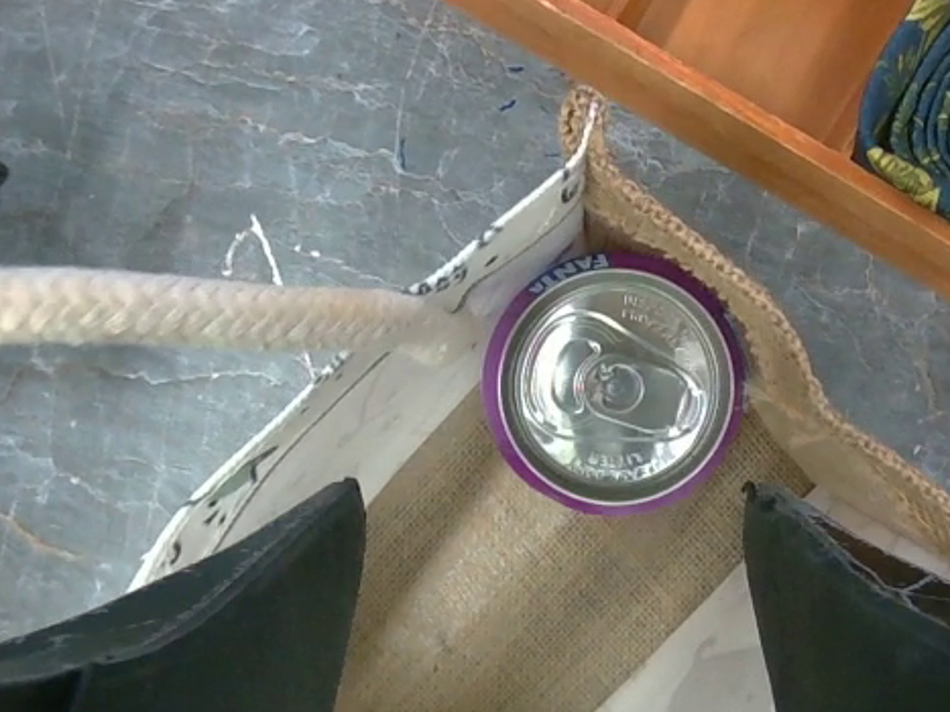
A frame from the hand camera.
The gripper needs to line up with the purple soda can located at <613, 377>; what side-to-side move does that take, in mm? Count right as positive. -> +14
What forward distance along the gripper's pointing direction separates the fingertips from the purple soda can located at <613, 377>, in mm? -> 40
